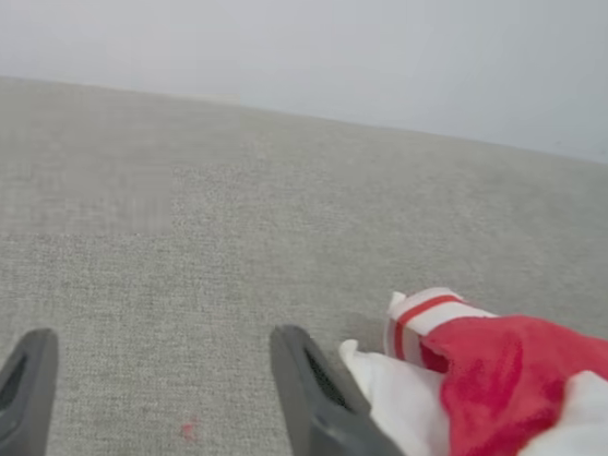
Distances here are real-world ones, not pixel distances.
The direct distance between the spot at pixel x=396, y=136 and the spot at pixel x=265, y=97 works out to 22.2cm.
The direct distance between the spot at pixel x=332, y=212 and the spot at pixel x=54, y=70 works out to 37.2cm.
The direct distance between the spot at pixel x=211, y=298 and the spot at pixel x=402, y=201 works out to 15.1cm.
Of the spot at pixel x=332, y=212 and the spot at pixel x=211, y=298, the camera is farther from the spot at pixel x=332, y=212.
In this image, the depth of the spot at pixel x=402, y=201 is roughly 33.9cm.
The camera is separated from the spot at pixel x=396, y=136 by 42.9cm.
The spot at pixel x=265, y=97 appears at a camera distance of 60.7cm.
